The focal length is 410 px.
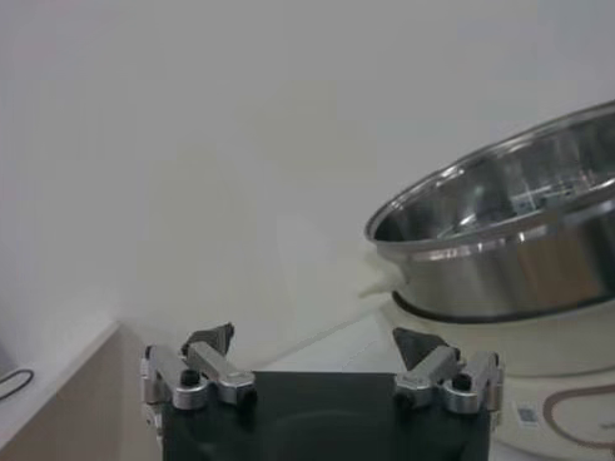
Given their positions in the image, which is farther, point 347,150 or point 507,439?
point 347,150

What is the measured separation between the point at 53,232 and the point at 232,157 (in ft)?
1.17

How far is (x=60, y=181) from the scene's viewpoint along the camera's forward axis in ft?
2.36

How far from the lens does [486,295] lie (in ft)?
1.01

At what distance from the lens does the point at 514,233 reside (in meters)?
0.28

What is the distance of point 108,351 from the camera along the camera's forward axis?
0.76 meters

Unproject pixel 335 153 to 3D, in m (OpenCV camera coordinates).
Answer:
(0.047, -0.133, 0.721)

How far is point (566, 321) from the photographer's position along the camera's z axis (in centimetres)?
28.7

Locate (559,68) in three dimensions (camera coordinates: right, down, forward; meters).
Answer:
(0.422, -0.272, 0.704)

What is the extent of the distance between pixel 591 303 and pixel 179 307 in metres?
0.65

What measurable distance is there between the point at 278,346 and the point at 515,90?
612 mm

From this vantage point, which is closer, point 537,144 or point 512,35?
point 537,144

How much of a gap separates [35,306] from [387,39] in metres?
0.79

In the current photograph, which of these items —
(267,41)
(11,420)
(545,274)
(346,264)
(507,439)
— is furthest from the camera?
(346,264)

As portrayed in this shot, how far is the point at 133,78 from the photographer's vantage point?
2.275 feet

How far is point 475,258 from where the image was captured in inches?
11.77

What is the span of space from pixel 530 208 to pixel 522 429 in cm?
25.5

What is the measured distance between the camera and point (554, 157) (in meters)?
0.48

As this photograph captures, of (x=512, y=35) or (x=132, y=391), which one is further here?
(x=132, y=391)

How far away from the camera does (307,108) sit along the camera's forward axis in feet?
2.32

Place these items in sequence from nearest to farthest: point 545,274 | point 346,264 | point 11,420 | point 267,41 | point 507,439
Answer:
point 545,274
point 507,439
point 11,420
point 267,41
point 346,264

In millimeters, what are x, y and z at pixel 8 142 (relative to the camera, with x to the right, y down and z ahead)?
(-524, -154, 706)
